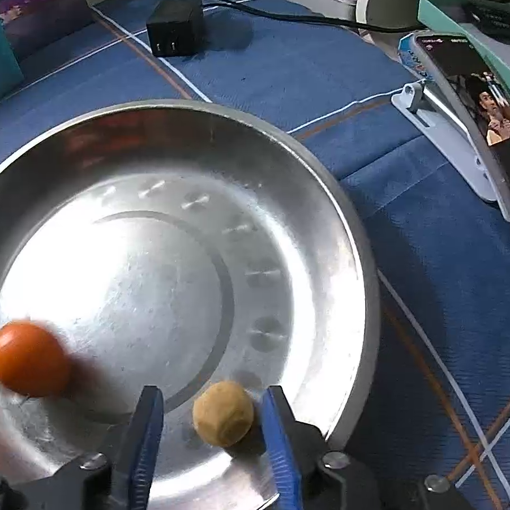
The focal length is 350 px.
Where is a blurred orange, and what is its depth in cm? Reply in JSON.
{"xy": [28, 358], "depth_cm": 13.9}
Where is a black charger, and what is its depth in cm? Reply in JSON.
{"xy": [175, 29], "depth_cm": 21.8}
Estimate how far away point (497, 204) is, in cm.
16.9
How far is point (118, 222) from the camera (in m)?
0.190
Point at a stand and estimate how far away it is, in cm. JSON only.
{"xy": [451, 150], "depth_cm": 18.5}
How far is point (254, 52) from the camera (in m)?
0.237
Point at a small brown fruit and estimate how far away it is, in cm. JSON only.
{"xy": [223, 414], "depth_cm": 13.1}
